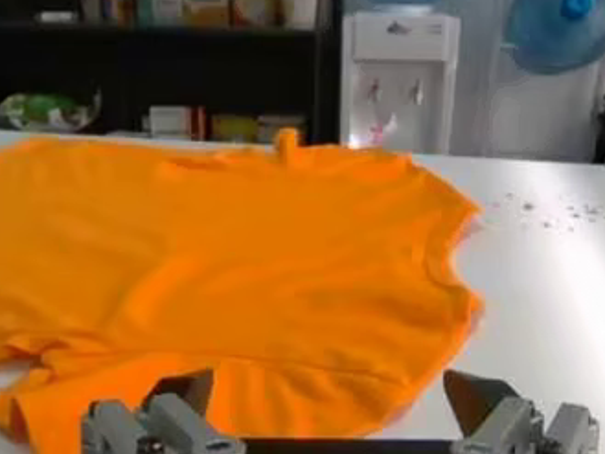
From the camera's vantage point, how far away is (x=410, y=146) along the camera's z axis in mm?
1685

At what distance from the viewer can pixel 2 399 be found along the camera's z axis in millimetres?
292

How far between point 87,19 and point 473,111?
1288 mm

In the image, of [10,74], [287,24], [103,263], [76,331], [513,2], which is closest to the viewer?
[76,331]

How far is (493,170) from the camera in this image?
65.7 centimetres

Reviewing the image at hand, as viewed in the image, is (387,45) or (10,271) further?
(387,45)

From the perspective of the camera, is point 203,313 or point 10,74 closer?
point 203,313

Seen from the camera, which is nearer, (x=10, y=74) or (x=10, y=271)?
(x=10, y=271)

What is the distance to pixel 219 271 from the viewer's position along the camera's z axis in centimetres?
43.7

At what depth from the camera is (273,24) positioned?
1859 mm

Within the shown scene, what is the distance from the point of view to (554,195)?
584 millimetres

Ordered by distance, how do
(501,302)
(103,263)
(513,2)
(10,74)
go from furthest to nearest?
(10,74)
(513,2)
(103,263)
(501,302)

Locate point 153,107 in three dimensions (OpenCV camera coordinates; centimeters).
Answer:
(-49.6, -39.7, 201.1)

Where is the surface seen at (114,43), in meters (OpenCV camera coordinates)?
(-0.639, -0.625, 2.055)

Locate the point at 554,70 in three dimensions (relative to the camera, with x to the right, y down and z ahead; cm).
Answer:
(64.3, -39.9, 154.2)

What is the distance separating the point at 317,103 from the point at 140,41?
28.38 inches

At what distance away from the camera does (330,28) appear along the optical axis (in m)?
1.734

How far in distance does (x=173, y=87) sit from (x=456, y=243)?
175.8 centimetres

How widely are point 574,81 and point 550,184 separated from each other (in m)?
1.408

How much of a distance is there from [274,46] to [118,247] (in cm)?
159.4

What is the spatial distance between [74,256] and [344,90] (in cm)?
125.4

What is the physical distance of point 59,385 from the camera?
0.295m

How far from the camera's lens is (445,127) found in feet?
5.337
